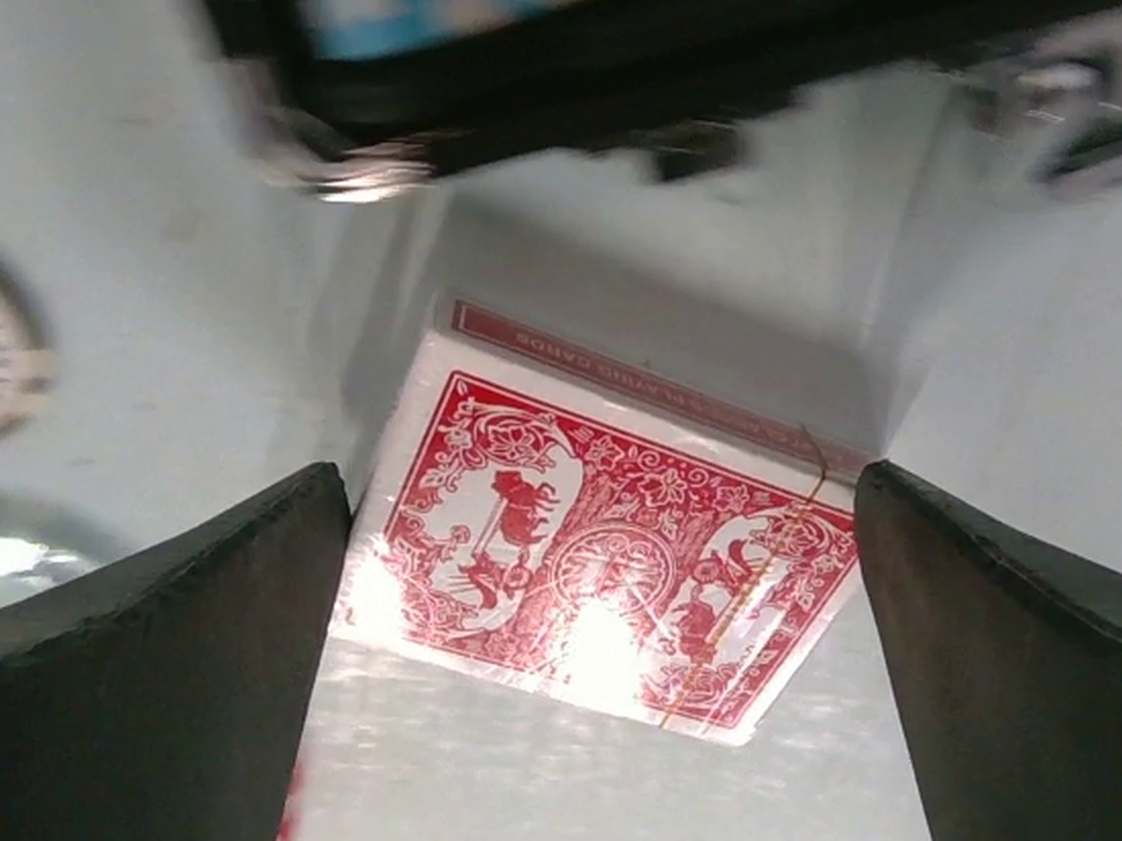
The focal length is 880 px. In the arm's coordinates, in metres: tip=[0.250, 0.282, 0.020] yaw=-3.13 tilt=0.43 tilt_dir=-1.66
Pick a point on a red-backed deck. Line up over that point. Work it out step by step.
Red-backed deck: at (609, 571)
Going straight down, the gripper lands at: (597, 485)
Offset right in the picture ≈ 0.002 m
Offset up in the picture ≈ -0.015 m
Picture right, in the arm's axes = (cos(yaw), sin(yaw)) = (cos(-3.13), sin(-3.13)) = (-1.000, -0.012)
Picture up, in the arm's axes = (-sin(yaw), cos(yaw)) = (0.012, -1.000)
Move = offset right × picture right + offset up × picture up = 0.002 × (-1.000, -0.012) + (-0.015) × (0.012, -1.000) = (-0.002, 0.015) m
New position = tip + move = (0.250, 0.282) + (-0.002, 0.015) = (0.248, 0.297) m
Distance to move = √((-0.002)² + 0.015²) = 0.015 m
Lined up to begin with (within 0.02 m)? 0.015 < 0.02, so yes
